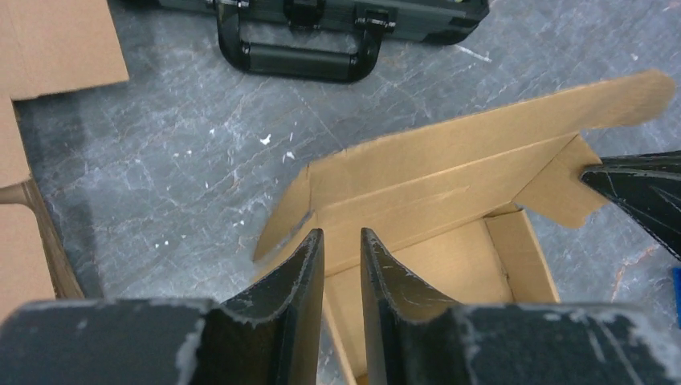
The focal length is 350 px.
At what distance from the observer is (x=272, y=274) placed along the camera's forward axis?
0.310ft

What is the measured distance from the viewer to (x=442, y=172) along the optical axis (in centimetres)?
18.8

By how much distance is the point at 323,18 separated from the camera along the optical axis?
305 mm

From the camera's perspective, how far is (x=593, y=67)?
40.1cm

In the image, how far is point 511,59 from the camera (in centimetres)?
37.9

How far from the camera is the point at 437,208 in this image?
238 millimetres

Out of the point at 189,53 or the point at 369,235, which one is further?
the point at 189,53

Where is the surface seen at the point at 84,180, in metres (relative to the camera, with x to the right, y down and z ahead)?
(-0.208, -0.010, 0.274)

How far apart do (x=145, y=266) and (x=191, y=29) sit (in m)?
0.211

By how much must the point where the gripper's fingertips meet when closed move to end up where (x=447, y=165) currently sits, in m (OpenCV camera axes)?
(0.056, -0.033, 0.034)

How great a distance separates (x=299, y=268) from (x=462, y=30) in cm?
31.0

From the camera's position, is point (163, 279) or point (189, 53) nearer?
point (163, 279)

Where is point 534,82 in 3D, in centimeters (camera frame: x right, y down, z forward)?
(20.8, -12.3, 38.0)

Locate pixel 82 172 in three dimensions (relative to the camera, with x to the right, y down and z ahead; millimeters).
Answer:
(-210, -17, 274)

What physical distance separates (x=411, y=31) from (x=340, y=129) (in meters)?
0.114

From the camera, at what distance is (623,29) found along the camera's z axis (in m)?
0.422

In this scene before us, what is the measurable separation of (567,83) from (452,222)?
0.242 metres

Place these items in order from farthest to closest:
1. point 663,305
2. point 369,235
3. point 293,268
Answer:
point 663,305
point 369,235
point 293,268

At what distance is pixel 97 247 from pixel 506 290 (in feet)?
1.163

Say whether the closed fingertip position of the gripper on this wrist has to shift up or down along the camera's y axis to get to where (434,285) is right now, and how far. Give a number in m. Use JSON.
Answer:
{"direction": "down", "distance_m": 0.066}

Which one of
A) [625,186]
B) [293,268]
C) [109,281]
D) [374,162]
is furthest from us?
[109,281]

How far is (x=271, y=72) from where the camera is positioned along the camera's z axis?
0.309 meters

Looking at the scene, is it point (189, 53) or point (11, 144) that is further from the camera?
point (189, 53)

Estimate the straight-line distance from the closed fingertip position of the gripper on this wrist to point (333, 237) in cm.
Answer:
6.9

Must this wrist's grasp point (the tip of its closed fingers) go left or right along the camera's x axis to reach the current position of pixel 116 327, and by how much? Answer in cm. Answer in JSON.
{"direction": "left", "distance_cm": 1.9}

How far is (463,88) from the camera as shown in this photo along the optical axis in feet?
1.179

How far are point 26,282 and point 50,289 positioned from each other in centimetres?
1.5
